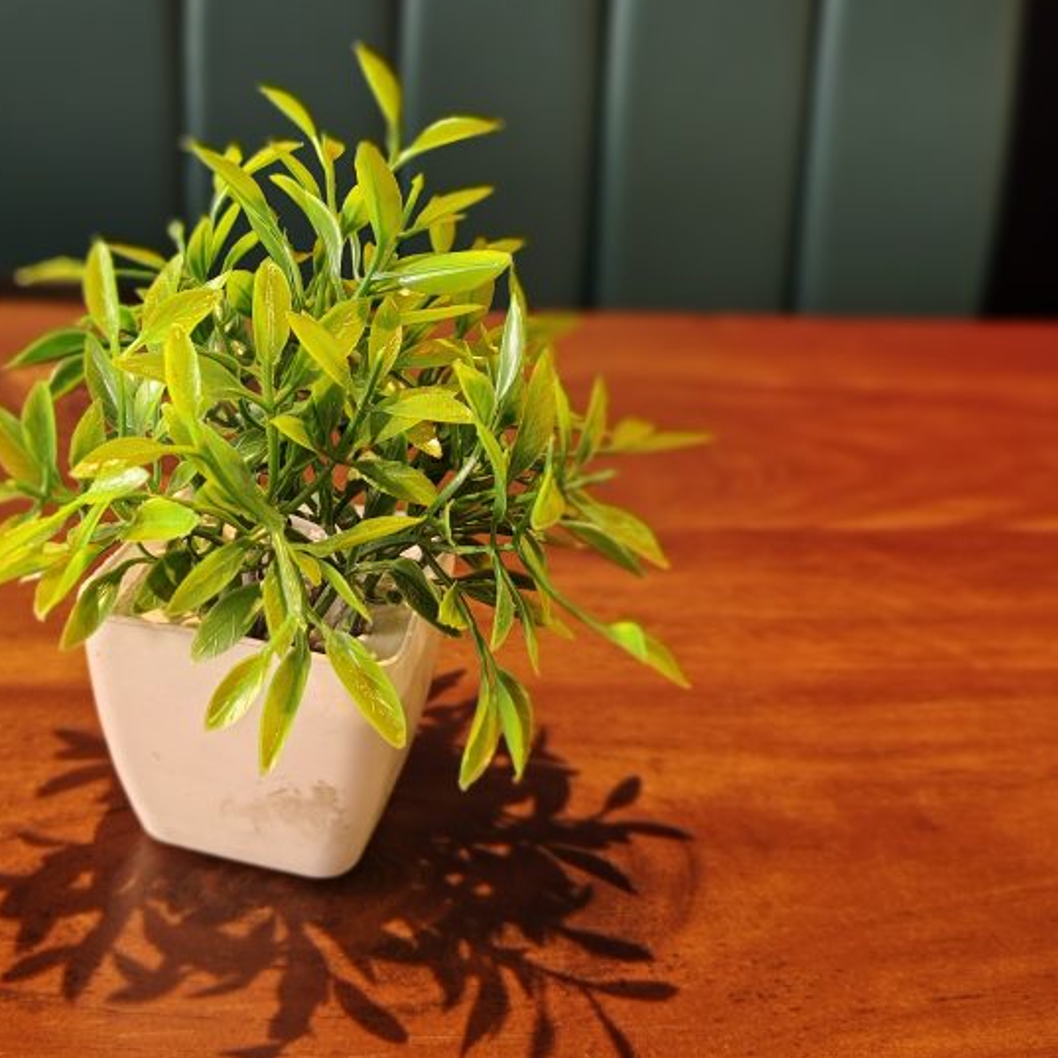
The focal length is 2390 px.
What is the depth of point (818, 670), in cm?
70.4
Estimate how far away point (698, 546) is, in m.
0.791
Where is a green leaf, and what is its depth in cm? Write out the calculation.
Pixel: (282, 702)
Endpoints: (263, 769), (300, 641)
Apparent span = sqrt((300 - 263)^2 + (769 - 641)^2) = 133 px
Real span: about 2.9 cm
Distance from the camera = focal length * real span / apparent span = 2390 * 2.9 / 133 = 52.1 cm
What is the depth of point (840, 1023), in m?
0.553
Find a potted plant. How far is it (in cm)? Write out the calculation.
Pixel: (306, 491)
Endpoints: (245, 854), (373, 56)
Apparent span = sqrt((373 - 245)^2 + (854 - 56)^2) = 808 px
Real span: about 18.6 cm
Distance from the camera = focal length * real span / apparent span = 2390 * 18.6 / 808 = 55.0 cm
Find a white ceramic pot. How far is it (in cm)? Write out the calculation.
Pixel: (227, 759)
Endpoints: (103, 722), (396, 771)
Apparent span = sqrt((396 - 103)^2 + (771 - 722)^2) = 297 px
Real span: about 7.1 cm
Distance from the camera = focal length * real span / apparent span = 2390 * 7.1 / 297 = 57.1 cm
